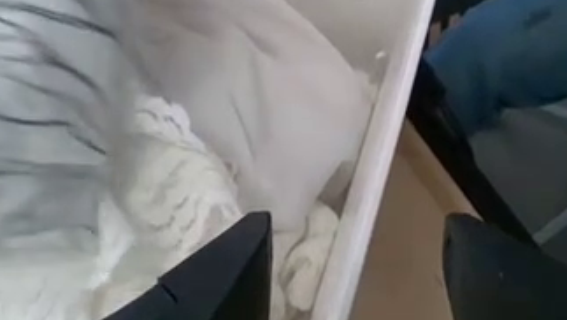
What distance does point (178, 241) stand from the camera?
250 millimetres

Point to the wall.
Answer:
(353, 227)

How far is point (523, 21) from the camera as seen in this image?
31.21 inches

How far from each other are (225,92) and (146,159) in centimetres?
8.7

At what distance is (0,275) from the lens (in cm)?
23.3

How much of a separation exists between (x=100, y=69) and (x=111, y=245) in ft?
0.245

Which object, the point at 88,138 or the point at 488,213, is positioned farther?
the point at 488,213

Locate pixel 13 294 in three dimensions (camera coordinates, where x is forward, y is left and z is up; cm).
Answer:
(23.3, 10.8, -5.4)

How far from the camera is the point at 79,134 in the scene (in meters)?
0.241

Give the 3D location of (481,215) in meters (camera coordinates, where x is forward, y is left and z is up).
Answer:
(0.402, -0.142, -0.039)

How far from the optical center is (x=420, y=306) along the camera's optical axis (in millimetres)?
373

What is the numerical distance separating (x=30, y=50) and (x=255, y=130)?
138 millimetres

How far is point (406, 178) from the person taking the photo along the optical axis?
41.5cm

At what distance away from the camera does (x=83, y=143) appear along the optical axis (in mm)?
243

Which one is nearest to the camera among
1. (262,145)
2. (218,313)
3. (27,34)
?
(218,313)

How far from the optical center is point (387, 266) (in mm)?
385

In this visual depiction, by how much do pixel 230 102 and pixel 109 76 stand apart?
9.3 cm

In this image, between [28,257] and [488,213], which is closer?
[28,257]
